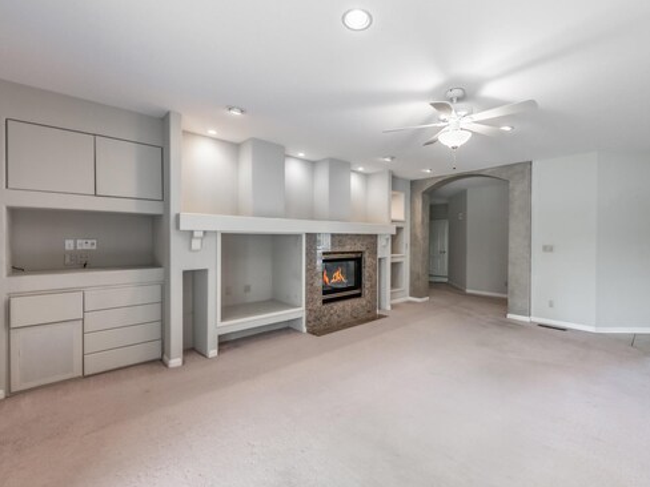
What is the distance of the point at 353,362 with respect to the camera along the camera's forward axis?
355 cm

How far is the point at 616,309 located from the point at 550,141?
2.87 m

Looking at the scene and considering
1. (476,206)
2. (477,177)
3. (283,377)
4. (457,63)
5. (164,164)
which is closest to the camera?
(457,63)

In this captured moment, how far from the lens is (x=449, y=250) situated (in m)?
9.12

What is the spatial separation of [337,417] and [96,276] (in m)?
2.81

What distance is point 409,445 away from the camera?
2090 millimetres

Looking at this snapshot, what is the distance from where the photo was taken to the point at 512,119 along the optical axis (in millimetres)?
3251

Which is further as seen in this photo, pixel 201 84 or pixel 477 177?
pixel 477 177

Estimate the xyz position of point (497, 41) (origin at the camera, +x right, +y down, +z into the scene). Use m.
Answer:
(1.20, -1.39, 1.97)

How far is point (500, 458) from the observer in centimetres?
190

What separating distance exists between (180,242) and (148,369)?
1.40 metres

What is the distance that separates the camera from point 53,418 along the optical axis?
271 centimetres

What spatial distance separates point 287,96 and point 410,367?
10.3 feet

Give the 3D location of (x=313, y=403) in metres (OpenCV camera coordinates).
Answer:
(-0.07, 1.37, 2.69)

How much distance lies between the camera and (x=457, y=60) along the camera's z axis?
2227 millimetres

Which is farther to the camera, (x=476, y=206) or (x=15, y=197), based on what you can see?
(x=476, y=206)

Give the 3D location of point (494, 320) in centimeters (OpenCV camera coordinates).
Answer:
(305, 136, 516)

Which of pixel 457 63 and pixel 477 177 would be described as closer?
pixel 457 63

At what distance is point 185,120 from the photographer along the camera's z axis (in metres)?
3.94

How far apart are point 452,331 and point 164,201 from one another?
14.1 feet

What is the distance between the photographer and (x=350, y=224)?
5.12 meters

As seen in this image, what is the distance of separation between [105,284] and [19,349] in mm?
806

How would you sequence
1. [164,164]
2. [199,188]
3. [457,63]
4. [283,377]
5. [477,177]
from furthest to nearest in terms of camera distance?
[477,177] > [199,188] > [164,164] > [283,377] > [457,63]
